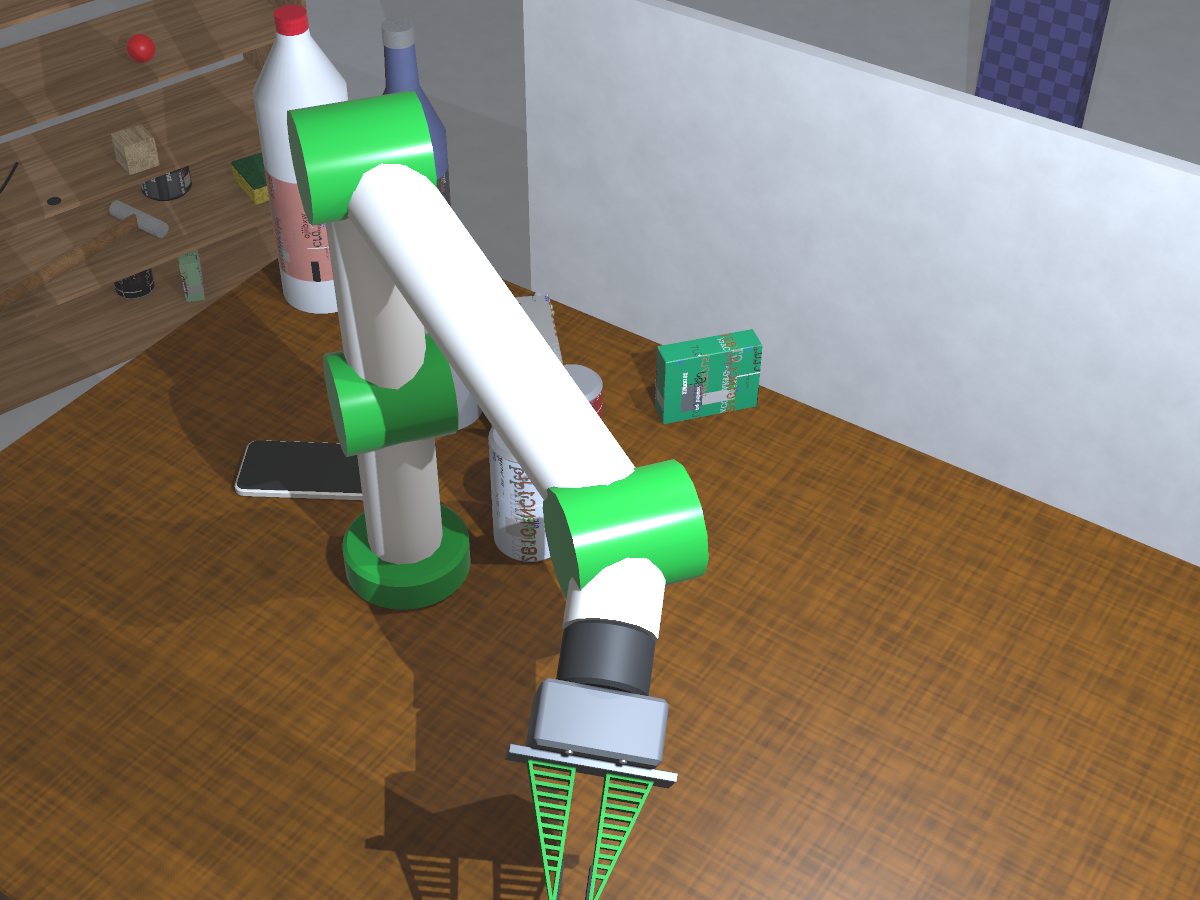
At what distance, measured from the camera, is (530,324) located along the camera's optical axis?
3.651 ft

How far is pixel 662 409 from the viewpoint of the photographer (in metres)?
1.545

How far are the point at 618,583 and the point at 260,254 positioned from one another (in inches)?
78.99

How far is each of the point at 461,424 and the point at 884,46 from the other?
2253 mm

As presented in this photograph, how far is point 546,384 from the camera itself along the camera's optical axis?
3.570 ft

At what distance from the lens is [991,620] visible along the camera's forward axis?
1368 millimetres

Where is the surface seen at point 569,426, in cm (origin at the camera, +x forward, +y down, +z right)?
(107.9, -1.5, -2.0)

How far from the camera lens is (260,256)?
2.902m

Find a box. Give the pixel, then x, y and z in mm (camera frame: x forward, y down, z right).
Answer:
[707, 376], at (1529, -68, 100)

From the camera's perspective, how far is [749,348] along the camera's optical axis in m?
1.521

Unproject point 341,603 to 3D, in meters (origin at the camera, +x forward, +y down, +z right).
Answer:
(1.380, 0.129, -0.217)

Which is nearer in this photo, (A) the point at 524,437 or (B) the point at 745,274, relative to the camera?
(A) the point at 524,437

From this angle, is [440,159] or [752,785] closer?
[752,785]

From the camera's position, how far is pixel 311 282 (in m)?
1.655

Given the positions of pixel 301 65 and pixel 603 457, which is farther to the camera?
pixel 301 65

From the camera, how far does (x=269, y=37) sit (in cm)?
254.6

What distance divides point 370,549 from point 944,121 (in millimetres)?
790

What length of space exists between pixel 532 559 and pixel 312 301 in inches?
16.84
